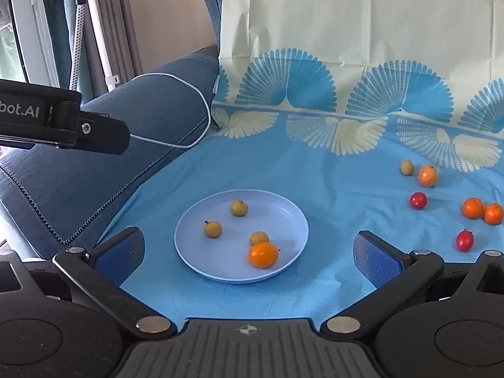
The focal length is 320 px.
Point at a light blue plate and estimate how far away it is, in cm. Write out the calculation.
Position in the image: (292, 216)
Opposite edges: (173, 236), (308, 236)
Span in pixels = 308 - 173 = 135 px
True span ≈ 19.4 cm
Depth = focal length × true span / span in pixels = 320 × 19.4 / 135 = 46.0 cm
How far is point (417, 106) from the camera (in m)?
0.669
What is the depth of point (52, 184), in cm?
41.7
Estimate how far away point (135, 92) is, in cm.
64.8
